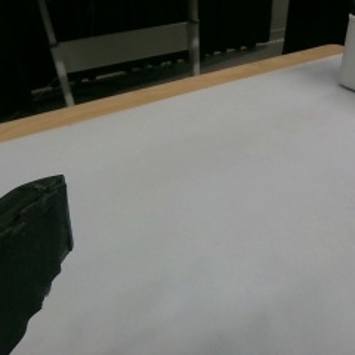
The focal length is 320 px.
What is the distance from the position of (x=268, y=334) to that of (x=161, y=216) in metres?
0.122

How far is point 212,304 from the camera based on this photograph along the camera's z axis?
203 mm

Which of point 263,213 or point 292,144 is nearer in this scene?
point 263,213

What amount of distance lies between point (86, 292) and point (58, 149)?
0.188m

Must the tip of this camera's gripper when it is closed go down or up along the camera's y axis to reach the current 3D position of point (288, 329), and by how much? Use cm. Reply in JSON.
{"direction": "down", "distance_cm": 8.3}

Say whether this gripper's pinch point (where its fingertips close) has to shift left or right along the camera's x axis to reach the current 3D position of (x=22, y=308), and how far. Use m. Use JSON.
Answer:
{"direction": "left", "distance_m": 0.050}

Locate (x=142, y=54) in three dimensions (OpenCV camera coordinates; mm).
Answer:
(-189, -683, 1791)

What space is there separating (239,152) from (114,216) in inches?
5.72

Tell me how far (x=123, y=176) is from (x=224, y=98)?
203mm

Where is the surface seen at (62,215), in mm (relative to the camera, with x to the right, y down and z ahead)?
(-29, 9, 82)

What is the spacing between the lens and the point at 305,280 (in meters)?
0.212

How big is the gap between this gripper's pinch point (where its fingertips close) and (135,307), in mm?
128

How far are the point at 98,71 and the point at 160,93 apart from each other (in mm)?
1762

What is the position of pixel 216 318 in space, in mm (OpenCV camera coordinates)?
(24, 87, 196)

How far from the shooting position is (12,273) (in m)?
0.067

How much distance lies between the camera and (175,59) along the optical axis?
2283 millimetres

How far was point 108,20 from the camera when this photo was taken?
179.0cm

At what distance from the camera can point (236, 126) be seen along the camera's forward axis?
0.378 metres

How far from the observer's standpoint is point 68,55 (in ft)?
5.302

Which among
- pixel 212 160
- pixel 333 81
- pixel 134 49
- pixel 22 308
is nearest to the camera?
pixel 22 308

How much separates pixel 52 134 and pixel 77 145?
0.047m

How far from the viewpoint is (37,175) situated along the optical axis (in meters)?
0.323

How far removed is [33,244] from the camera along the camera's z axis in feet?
0.238

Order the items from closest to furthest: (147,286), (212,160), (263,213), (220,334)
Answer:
(220,334) < (147,286) < (263,213) < (212,160)

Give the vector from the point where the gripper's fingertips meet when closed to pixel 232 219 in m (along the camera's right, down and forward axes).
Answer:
(0.029, 0.027, 0.148)

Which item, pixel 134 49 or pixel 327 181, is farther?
pixel 134 49

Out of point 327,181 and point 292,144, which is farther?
point 292,144
